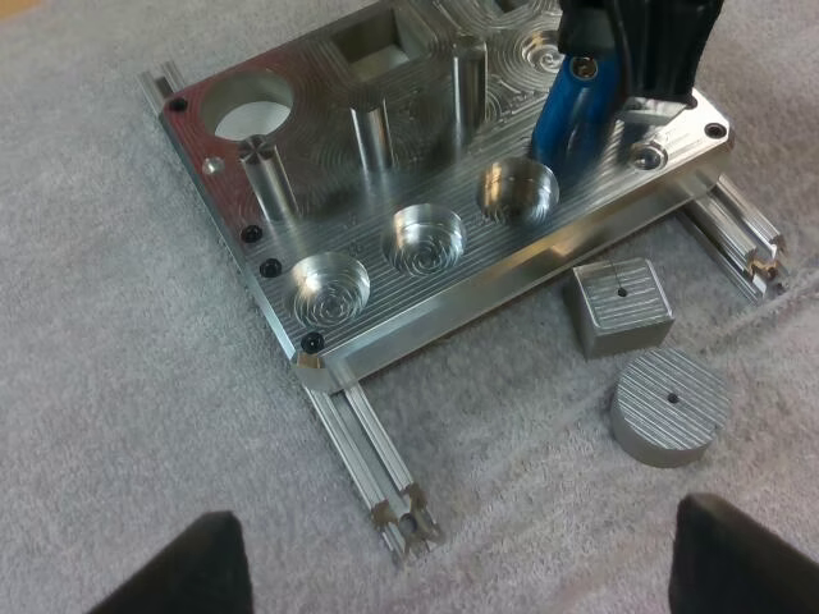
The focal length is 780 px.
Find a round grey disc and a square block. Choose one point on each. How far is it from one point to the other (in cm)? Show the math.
Round grey disc: pixel (669, 408), depth ≈ 34.0 cm
Square block: pixel (616, 299), depth ≈ 36.4 cm
Offset across the image ≈ 5.1 cm
Depth offset = 36.4 - 34.0 = 2.4 cm
Straight-line distance = √(offset across the image² + depth offset²) = √(5.1² + 2.4²) = 5.6 cm
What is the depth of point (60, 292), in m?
0.415
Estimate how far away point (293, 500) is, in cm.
35.7
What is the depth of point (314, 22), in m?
0.495
